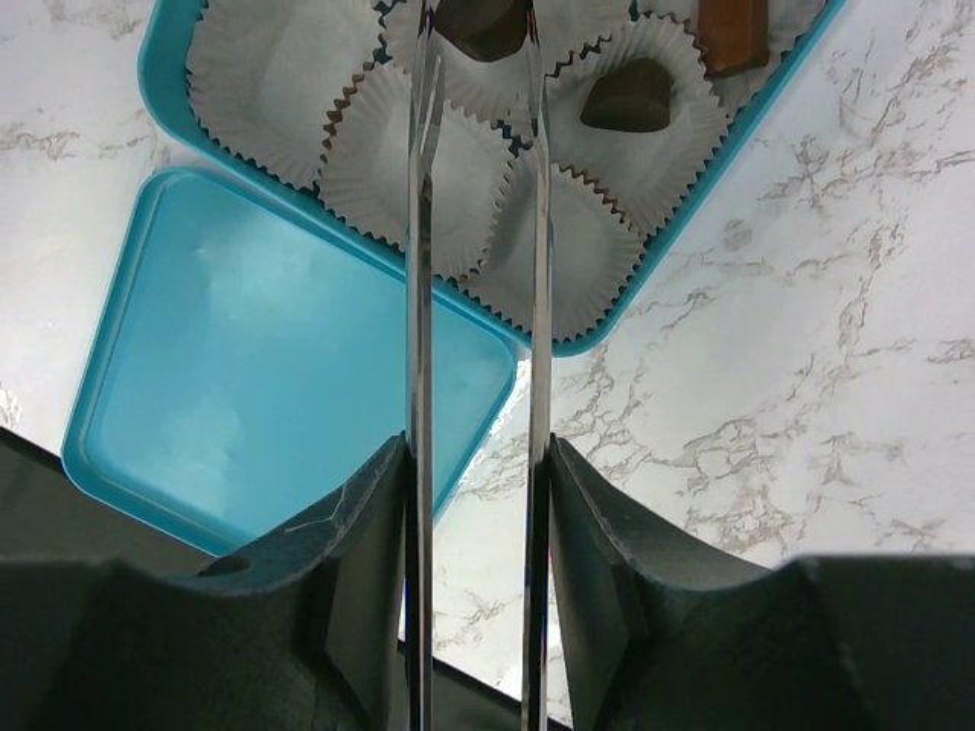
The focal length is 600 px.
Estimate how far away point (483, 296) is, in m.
0.23
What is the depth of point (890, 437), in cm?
28.0
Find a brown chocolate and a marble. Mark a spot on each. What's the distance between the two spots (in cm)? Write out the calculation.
Brown chocolate: at (628, 99), depth ≈ 21.9 cm
Marble: at (777, 396), depth ≈ 27.7 cm
Difference across the image ≈ 14.0 cm
Depth difference = 27.7 − 21.9 = 5.8 cm
Distance = √(difference across the image² + depth difference²) = √(14.0² + 5.8²) = 15.2 cm
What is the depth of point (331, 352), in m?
0.29
